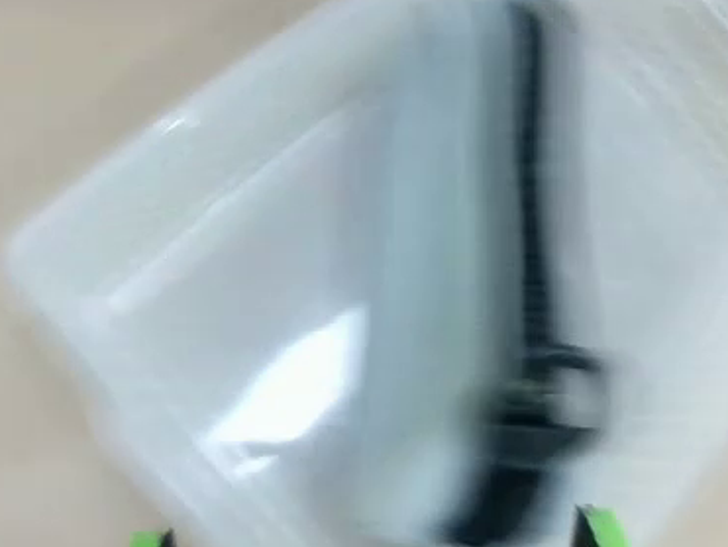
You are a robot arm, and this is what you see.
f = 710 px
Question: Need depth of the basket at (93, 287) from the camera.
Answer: 277 mm

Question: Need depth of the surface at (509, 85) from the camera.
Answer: 241 mm

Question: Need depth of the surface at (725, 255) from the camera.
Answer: 328 mm

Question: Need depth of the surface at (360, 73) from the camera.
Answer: 318 mm

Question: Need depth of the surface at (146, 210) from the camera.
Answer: 288 mm

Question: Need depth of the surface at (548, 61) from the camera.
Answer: 247 mm

